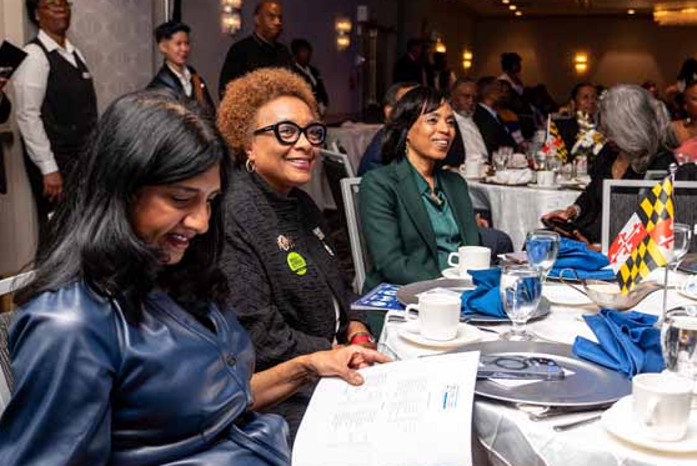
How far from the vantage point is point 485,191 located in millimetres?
4811

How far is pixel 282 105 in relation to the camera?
210 centimetres

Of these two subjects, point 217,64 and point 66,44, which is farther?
point 217,64

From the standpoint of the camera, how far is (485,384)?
54.3 inches

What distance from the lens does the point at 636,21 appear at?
842 inches

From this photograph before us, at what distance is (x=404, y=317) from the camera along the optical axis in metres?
1.85

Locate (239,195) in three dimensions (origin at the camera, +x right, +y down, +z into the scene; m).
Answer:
(-0.27, -0.09, 2.00)

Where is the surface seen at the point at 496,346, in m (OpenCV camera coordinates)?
(0.29, 0.22, 1.57)

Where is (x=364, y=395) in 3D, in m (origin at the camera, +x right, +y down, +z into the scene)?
(0.03, 0.28, 1.41)

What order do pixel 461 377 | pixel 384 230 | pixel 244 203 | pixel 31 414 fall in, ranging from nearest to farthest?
pixel 31 414 → pixel 461 377 → pixel 244 203 → pixel 384 230

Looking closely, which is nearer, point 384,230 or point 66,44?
point 384,230

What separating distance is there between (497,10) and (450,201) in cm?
1871

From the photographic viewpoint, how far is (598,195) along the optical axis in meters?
3.97

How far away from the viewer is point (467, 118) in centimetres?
679

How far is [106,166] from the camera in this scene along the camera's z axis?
1162 millimetres

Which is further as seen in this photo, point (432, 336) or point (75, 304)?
point (432, 336)

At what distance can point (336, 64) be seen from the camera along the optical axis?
1173 centimetres

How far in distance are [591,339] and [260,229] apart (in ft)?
2.65

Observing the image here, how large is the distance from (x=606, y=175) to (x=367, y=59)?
9.63m

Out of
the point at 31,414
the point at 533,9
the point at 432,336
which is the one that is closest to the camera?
the point at 31,414

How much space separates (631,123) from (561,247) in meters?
1.52

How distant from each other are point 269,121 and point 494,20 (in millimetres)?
21156

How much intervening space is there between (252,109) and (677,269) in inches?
50.8
